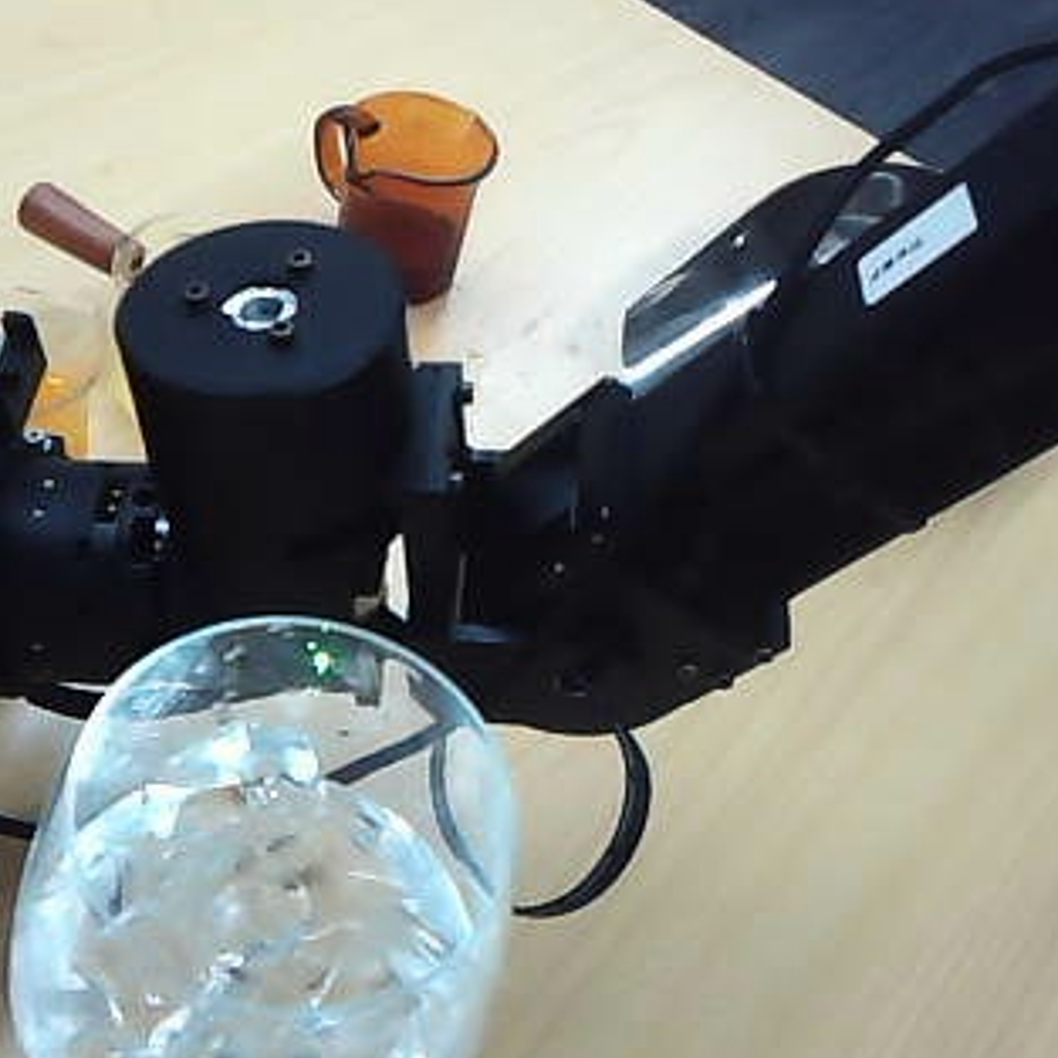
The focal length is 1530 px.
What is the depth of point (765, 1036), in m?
0.422
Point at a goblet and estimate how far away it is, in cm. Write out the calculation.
Pixel: (268, 880)
Edges: (10, 965), (502, 931)
Span in the image = sqrt((502 - 10)^2 + (965 - 931)^2) = 493 px
Real span: about 7.5 cm
Distance = focal length * real span / span in the image = 1530 * 7.5 / 493 = 23.3 cm
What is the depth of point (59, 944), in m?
0.229
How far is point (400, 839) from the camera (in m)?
0.241
